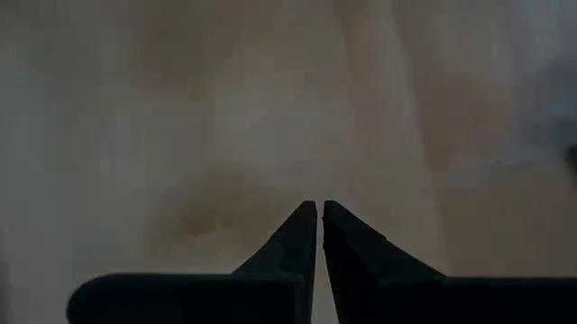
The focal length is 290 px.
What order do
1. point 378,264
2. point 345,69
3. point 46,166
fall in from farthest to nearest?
point 345,69 > point 46,166 > point 378,264

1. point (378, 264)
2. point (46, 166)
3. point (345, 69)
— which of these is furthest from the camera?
point (345, 69)

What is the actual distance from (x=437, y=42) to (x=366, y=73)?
6.2cm

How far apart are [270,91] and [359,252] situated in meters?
0.133

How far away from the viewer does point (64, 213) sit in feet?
0.501

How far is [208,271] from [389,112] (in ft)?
0.493

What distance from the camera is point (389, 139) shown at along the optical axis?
19.3cm

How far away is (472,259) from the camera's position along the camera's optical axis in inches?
7.83

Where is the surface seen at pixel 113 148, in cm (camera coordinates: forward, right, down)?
(16.0, -9.7, -0.8)

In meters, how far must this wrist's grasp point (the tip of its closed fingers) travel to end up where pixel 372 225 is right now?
0.091

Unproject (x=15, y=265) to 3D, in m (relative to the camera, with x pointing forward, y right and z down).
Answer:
(0.147, -0.139, 0.052)

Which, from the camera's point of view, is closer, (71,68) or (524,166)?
(71,68)

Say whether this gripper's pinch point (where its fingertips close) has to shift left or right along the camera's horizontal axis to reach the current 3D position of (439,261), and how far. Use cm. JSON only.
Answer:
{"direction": "right", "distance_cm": 8.9}

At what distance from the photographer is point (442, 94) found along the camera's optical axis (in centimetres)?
20.4

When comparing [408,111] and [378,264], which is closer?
[378,264]

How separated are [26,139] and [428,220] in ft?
0.786

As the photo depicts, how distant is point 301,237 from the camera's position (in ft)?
0.243

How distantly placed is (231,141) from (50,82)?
0.330 feet

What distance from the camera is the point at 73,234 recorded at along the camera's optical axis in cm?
15.3

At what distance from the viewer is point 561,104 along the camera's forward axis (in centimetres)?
22.4

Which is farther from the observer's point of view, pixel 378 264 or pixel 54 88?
pixel 54 88

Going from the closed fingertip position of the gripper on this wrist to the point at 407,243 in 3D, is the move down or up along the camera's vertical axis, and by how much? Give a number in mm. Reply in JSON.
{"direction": "down", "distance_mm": 34}

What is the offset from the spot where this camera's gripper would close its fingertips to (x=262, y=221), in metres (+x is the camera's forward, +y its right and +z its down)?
(0.064, -0.026, 0.016)

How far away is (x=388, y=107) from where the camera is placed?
0.194 metres

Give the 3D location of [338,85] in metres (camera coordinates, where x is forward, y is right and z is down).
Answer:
(0.188, 0.031, -0.050)

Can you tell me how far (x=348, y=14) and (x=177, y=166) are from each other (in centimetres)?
14.6

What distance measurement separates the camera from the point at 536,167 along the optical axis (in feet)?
0.705
